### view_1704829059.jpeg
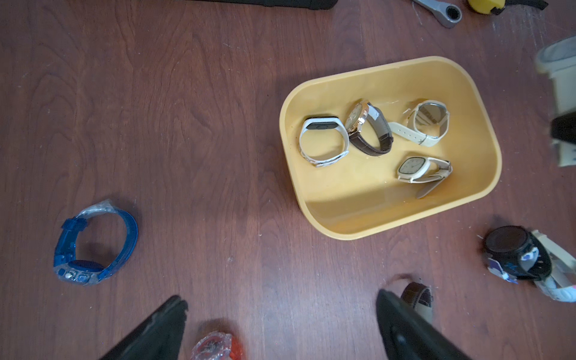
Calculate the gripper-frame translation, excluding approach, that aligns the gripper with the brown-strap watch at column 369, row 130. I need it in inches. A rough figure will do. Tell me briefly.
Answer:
About 5 in right and 1 in up.
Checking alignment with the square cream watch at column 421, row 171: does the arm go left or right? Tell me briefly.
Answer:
The square cream watch at column 421, row 171? right.
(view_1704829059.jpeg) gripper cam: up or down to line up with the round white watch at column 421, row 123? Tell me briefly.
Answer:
In the picture, up.
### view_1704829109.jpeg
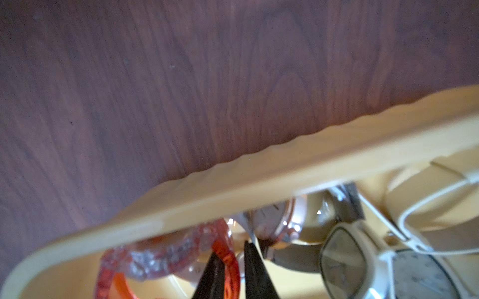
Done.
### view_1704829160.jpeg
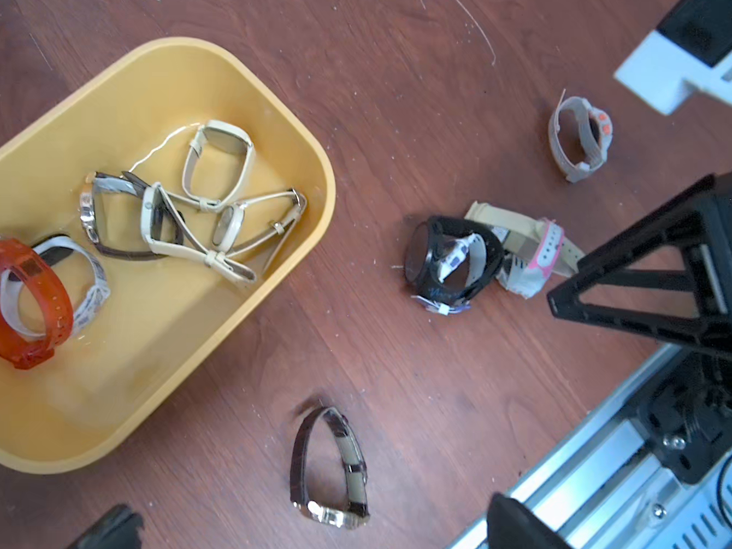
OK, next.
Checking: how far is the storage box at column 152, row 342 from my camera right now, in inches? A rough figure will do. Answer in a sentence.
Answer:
It's roughly 10 in from the lens.
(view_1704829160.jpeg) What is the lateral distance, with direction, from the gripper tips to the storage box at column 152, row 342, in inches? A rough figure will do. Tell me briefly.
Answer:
Something like 5 in left.
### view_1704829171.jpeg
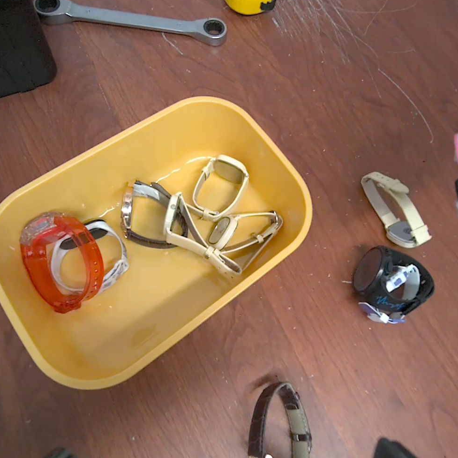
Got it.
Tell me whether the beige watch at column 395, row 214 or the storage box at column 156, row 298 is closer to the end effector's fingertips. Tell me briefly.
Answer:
Looks like the storage box.
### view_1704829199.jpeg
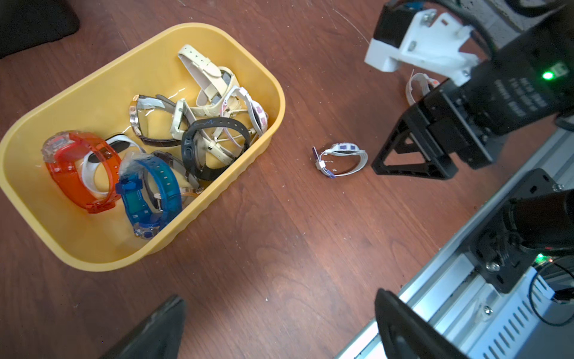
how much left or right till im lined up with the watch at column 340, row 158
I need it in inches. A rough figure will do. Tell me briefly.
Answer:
Close to 3 in right.
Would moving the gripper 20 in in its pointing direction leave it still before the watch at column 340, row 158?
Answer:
No
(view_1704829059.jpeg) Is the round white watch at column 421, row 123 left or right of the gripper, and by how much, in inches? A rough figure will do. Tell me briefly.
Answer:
Around 8 in right.
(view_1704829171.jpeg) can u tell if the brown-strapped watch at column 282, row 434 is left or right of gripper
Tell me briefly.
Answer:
Right, judging by the image.
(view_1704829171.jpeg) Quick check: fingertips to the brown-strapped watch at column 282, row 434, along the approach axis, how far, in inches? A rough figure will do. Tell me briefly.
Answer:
5 in forward.
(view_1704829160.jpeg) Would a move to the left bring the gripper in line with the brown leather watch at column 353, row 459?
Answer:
No
